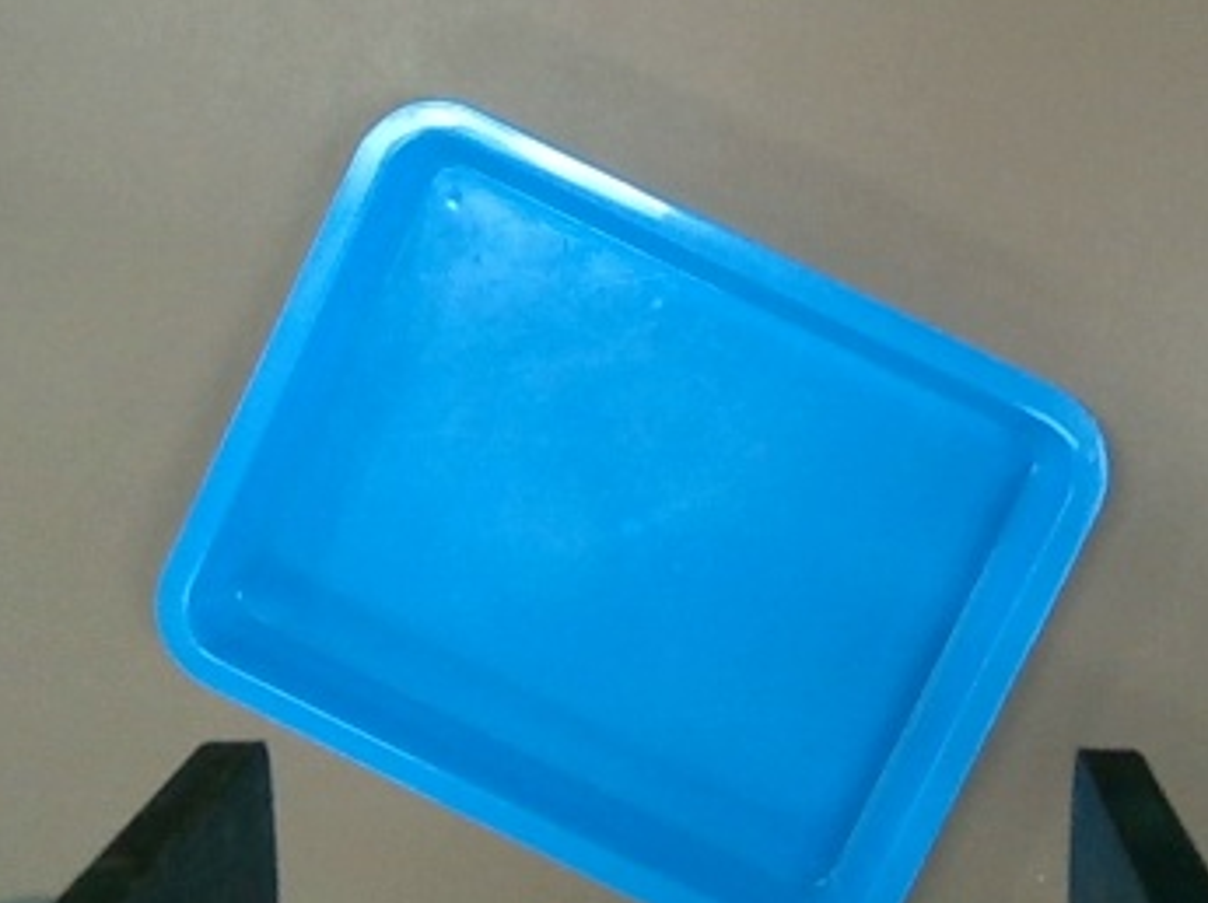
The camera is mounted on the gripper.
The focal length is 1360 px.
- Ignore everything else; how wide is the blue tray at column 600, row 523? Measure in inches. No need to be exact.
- 13 in
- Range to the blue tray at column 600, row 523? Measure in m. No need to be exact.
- 0.58 m
